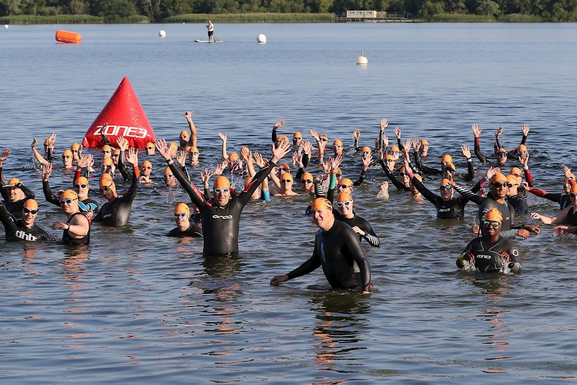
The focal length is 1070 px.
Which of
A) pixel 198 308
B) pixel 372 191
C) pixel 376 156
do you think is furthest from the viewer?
pixel 376 156

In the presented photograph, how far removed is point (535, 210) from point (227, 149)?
13.9 metres

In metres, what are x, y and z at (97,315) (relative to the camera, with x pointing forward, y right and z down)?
(14.72, -2.61, 1.68)

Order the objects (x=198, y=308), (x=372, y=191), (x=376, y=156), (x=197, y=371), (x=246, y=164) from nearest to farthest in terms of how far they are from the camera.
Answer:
(x=197, y=371) → (x=198, y=308) → (x=246, y=164) → (x=372, y=191) → (x=376, y=156)

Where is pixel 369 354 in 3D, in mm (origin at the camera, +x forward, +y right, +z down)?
(12598, 958, 1907)

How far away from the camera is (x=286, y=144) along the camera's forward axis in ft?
56.4

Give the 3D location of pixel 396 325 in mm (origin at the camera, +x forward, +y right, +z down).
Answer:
(13851, 1402, 1726)

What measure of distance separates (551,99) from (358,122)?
14262mm

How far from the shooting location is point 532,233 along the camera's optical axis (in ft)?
62.6

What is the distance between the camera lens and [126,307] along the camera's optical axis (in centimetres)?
1519

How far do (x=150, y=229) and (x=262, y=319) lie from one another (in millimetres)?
7500

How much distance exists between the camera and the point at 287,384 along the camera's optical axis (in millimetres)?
11569

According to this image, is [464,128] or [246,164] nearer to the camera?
[246,164]

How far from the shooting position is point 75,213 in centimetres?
1926

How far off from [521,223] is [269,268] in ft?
18.3

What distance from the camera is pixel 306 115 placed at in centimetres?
4556

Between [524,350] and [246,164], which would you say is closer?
[524,350]

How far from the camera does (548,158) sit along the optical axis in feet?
104

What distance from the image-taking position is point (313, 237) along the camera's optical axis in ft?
66.5

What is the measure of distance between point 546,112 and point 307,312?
3339 centimetres

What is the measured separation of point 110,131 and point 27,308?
18728 mm

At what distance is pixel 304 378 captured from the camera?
1177cm

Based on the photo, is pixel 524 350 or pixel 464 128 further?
pixel 464 128
